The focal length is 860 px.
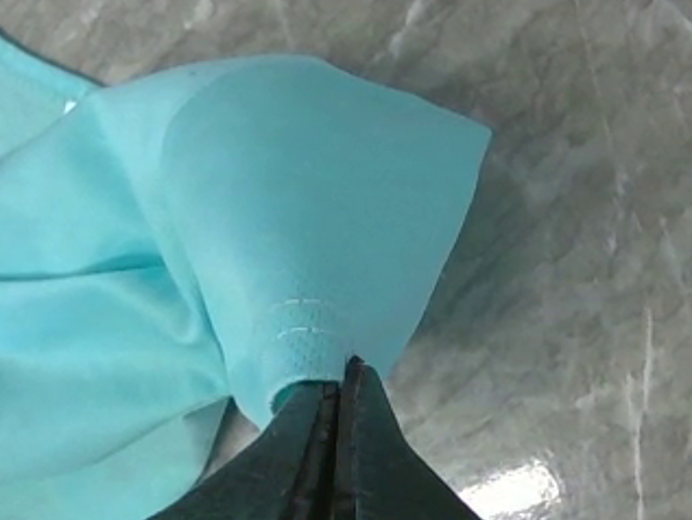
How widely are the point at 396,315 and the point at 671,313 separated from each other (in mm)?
114

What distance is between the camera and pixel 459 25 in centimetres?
27.6

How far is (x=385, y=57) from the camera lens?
286 mm

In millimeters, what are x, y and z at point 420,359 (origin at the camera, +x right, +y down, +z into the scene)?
(26, 34, 293)

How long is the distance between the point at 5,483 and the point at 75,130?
136 millimetres

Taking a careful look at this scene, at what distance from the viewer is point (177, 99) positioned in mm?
244

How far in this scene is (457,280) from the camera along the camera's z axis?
0.285m

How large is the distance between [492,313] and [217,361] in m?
0.091

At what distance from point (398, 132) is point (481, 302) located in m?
0.080

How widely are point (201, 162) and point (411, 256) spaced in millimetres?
60

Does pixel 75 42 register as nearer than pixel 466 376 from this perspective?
No

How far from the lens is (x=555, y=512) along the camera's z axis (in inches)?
11.09

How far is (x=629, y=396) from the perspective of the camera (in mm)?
269

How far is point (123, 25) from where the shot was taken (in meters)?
0.319

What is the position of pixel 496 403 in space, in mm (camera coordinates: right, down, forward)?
(51, 48, 285)

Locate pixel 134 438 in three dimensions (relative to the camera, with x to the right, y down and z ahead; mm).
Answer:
(-73, 61, 297)

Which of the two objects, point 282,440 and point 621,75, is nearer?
point 282,440

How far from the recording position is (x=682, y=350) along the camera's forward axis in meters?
0.262

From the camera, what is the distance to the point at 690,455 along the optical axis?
26.5 cm

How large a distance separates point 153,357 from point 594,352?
14.2 centimetres

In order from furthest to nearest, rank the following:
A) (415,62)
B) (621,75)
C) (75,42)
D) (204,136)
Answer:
1. (75,42)
2. (415,62)
3. (621,75)
4. (204,136)

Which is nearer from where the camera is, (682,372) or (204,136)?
(204,136)

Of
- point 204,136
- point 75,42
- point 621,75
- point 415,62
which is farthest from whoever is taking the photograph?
point 75,42
